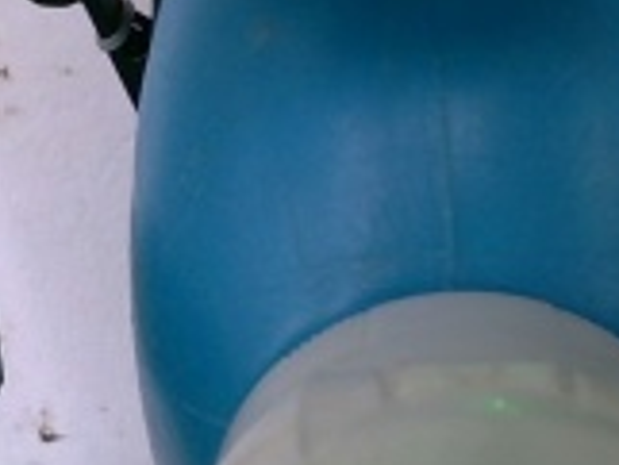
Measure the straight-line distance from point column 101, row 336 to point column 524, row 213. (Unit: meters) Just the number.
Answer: 0.227
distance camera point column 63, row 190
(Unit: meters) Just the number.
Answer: 0.274
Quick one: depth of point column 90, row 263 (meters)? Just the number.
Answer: 0.281
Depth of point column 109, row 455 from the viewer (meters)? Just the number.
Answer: 0.303
